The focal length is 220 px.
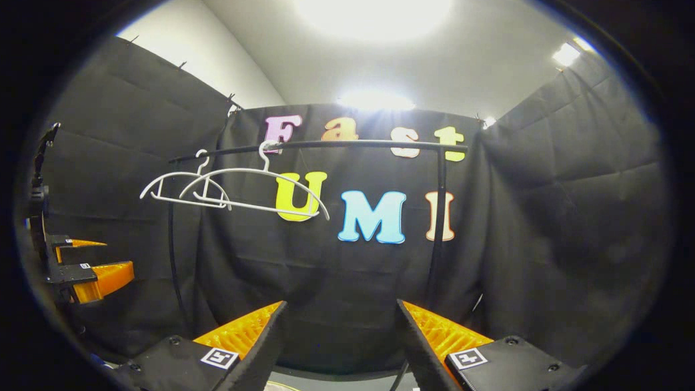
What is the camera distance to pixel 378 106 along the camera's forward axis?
1.256 meters

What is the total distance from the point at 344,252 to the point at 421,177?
60.9 cm

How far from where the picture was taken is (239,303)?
970 millimetres

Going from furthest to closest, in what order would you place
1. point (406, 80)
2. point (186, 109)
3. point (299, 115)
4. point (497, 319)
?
1. point (406, 80)
2. point (299, 115)
3. point (186, 109)
4. point (497, 319)

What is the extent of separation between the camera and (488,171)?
103.4cm

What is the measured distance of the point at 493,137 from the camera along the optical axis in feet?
3.199

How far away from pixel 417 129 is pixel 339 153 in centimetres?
50.2

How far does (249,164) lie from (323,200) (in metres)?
0.544

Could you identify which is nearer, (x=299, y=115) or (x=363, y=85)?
(x=299, y=115)

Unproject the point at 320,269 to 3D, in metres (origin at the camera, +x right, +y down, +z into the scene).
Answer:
(-0.138, 0.427, 1.023)

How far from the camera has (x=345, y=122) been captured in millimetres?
1233

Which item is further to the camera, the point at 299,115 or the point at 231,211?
the point at 299,115

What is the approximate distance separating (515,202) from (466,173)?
36.5cm

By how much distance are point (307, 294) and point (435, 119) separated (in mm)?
1391

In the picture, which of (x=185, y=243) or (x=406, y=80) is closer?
(x=185, y=243)

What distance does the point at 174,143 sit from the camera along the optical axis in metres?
0.854

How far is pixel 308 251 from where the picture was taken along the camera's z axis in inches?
41.23

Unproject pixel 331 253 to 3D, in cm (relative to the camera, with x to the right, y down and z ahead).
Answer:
(-8.3, 33.0, 104.5)

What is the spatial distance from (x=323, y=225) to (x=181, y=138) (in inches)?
38.96

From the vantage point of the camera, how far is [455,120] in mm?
1195

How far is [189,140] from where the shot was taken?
0.967m

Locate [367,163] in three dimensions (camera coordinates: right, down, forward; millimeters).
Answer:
(107, -196, 1151)

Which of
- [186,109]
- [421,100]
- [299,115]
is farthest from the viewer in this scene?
[421,100]
